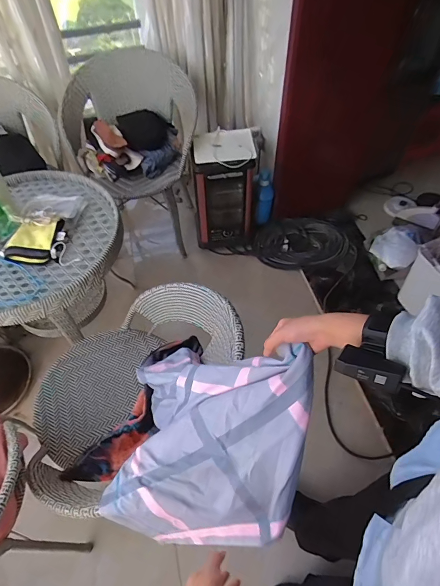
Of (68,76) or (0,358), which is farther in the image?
(68,76)

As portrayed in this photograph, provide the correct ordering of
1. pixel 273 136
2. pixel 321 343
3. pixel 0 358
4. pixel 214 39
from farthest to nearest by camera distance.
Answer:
1. pixel 273 136
2. pixel 214 39
3. pixel 0 358
4. pixel 321 343

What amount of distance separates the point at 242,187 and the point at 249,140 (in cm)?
17.2

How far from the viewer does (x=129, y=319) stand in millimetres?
1066

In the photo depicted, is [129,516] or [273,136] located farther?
[273,136]

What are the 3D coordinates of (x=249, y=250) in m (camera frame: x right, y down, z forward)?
(0.134, -0.189, 1.723)

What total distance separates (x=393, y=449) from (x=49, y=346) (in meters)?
1.398

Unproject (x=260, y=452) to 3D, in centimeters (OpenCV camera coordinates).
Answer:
(6.0, 24.2, 51.6)

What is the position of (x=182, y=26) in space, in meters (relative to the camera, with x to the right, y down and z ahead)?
(-0.142, -0.984, 1.429)

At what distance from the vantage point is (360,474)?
3.766 ft

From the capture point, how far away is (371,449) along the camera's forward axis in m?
1.165

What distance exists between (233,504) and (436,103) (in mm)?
1779

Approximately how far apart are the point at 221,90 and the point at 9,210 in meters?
0.988

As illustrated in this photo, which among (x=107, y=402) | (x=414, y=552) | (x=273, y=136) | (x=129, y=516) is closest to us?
(x=414, y=552)

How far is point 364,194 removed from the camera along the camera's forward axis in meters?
1.818

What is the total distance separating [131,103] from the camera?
1.511 m

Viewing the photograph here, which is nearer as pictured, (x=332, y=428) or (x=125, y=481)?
(x=125, y=481)

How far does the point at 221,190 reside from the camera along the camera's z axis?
1.519 meters

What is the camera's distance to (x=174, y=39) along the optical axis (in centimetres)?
149.2

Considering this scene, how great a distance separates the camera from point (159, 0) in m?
1.406

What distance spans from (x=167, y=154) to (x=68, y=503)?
1311mm

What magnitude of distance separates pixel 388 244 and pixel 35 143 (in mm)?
1624

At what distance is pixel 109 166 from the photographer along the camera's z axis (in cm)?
143.3
